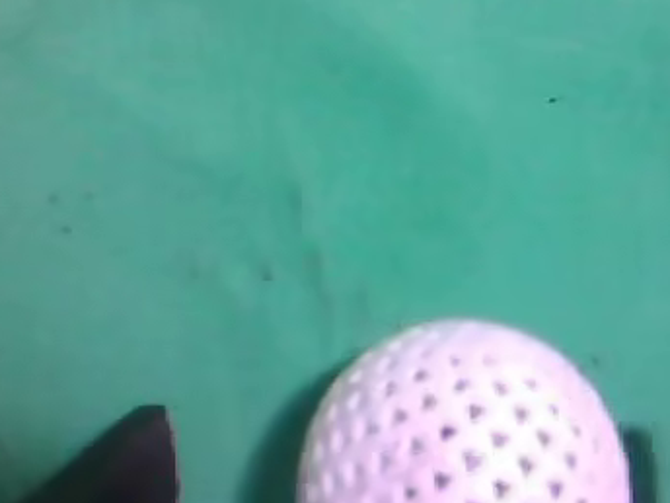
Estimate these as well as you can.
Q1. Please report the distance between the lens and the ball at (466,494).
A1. Roughly 106 millimetres from the viewpoint.

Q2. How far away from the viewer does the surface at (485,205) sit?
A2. The surface at (485,205) sits about 137 millimetres away.

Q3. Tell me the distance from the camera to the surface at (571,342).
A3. 140 millimetres from the camera.

